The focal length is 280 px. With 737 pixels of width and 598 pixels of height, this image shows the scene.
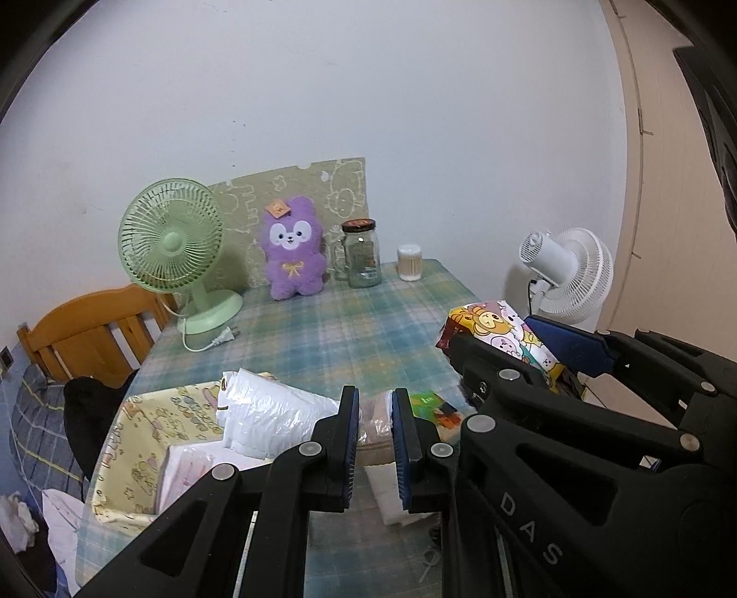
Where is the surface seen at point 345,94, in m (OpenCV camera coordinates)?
(-0.059, -0.521, 0.491)

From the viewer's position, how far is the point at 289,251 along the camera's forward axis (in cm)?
56.9

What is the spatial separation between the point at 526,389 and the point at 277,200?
0.641 metres

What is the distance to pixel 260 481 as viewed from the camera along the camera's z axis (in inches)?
2.53

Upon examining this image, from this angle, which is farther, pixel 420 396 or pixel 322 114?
pixel 322 114

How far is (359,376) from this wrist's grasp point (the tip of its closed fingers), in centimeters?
26.7

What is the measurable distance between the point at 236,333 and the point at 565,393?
1.776ft

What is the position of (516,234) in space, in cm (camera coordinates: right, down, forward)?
(45.3, -27.3, 77.2)

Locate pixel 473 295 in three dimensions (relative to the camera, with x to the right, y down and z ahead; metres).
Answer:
(0.211, -0.054, 0.560)

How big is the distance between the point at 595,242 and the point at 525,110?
43.3 centimetres

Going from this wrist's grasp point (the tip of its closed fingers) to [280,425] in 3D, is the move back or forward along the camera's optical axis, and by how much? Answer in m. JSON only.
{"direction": "back", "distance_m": 0.024}

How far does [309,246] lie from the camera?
0.586 meters

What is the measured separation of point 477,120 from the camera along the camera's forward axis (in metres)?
0.572

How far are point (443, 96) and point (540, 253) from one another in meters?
0.466

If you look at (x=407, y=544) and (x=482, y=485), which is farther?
(x=407, y=544)

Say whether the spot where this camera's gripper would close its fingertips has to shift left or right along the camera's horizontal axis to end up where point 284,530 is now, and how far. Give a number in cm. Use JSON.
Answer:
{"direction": "left", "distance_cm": 1.7}

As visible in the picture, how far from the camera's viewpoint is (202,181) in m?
0.520

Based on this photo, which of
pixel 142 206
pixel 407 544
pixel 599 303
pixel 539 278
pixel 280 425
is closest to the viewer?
pixel 280 425

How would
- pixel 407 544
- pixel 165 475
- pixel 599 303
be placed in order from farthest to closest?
pixel 599 303 → pixel 165 475 → pixel 407 544

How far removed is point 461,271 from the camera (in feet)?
2.621

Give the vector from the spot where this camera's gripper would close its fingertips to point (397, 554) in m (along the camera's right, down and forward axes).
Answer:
(0.023, 0.174, 0.059)

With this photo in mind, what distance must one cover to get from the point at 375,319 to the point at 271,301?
255 mm

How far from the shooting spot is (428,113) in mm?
548

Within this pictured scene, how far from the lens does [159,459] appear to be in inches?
9.63

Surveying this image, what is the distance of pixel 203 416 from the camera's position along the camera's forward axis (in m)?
0.265

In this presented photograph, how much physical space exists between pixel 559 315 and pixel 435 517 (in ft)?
2.162
